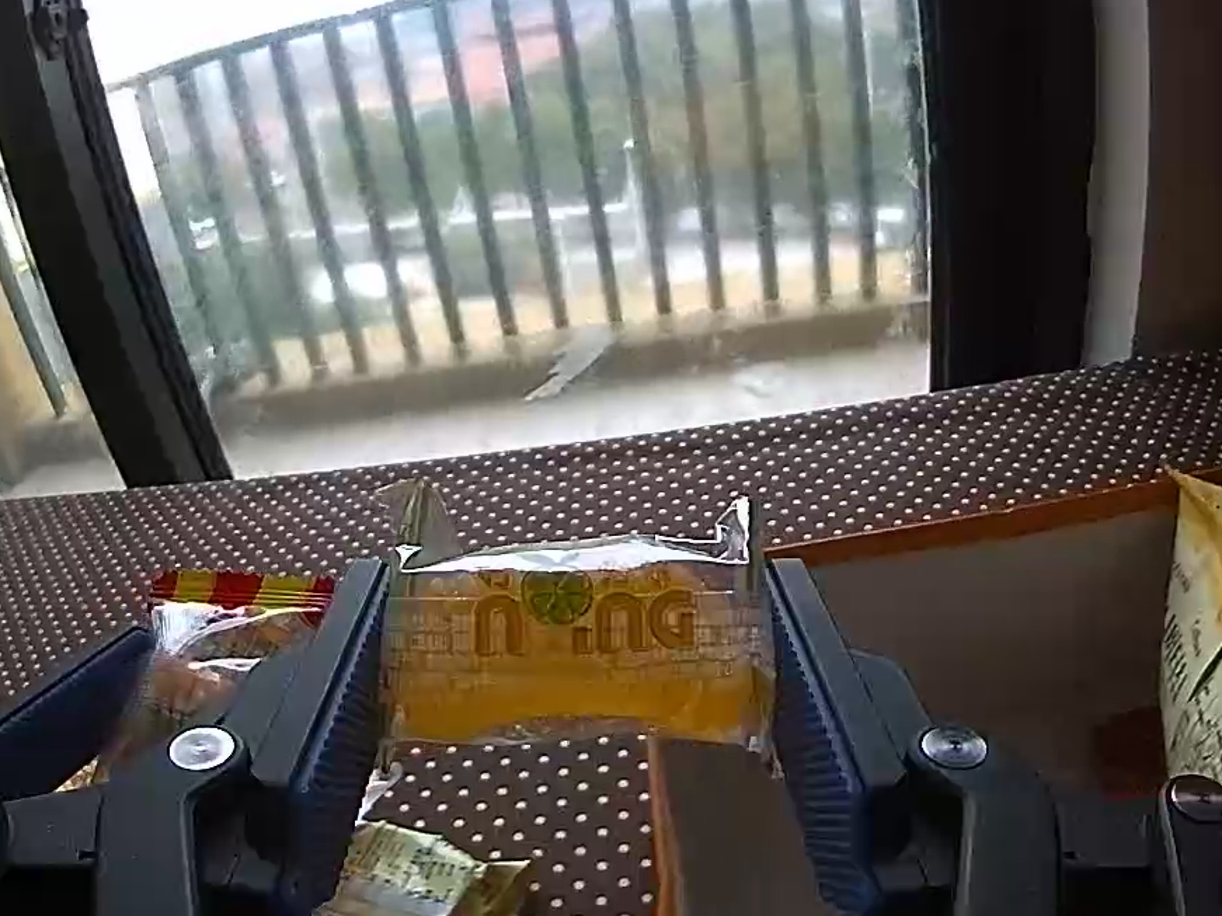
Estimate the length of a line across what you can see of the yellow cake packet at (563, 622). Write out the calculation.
Real span ≈ 4.8 cm
Edges: (390, 622), (762, 622)
Apparent span = 762 − 390 = 372 px
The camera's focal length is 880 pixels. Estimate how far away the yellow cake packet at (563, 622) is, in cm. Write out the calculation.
Distance = focal length × real span / apparent span = 880 × 4.8 / 372 = 11.4 cm
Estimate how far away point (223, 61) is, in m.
0.65
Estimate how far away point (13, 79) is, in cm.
56.9
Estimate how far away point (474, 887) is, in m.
0.26
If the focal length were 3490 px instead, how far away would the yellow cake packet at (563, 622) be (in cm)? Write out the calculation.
Distance = focal length × real span / apparent span = 3490 × 4.8 / 372 = 45.0 cm
